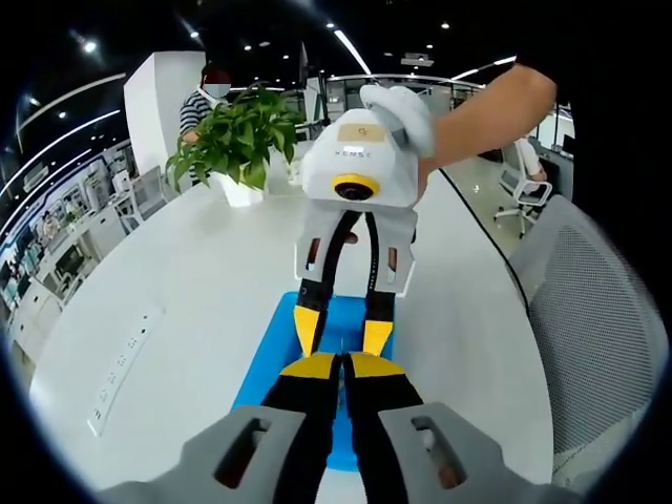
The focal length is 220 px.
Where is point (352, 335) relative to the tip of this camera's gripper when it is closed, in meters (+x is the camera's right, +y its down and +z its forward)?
(0.010, 0.038, 0.132)

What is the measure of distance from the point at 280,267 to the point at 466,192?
111.29 inches

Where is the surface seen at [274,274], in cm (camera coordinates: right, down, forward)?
(-10.7, 3.5, 35.0)

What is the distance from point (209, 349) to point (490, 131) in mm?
433

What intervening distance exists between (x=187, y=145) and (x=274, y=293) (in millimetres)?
462

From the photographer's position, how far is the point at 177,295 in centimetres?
32.0

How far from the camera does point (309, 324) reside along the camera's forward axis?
16.5 cm

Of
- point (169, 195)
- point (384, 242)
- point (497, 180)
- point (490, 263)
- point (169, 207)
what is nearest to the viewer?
point (384, 242)

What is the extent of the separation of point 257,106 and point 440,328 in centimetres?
62.3

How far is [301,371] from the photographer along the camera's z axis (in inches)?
3.31

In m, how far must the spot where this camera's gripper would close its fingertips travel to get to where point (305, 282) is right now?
0.072

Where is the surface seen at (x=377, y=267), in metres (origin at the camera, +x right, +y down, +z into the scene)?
(0.027, 0.010, 0.162)

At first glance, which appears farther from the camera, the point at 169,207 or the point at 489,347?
the point at 169,207

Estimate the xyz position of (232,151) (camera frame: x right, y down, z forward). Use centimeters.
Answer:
(-26.3, -24.7, 45.5)

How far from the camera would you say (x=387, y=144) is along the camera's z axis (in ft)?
0.341

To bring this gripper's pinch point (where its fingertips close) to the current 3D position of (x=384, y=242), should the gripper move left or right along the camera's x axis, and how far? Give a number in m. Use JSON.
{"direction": "right", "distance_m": 0.029}

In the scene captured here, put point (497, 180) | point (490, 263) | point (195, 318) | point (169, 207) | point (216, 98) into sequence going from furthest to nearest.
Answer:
point (497, 180)
point (216, 98)
point (169, 207)
point (490, 263)
point (195, 318)

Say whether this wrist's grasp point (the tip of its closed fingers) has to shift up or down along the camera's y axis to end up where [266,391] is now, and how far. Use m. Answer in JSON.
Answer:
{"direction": "down", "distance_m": 0.078}

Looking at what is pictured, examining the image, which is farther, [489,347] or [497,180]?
[497,180]

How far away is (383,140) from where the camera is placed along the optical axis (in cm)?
10.4

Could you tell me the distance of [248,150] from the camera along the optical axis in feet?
1.529

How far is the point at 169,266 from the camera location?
0.395m

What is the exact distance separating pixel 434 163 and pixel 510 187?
2.008m

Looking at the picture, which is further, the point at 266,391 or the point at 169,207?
the point at 169,207

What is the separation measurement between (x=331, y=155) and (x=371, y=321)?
11.5 cm

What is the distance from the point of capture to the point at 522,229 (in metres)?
1.604

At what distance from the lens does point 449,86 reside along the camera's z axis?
4.091m
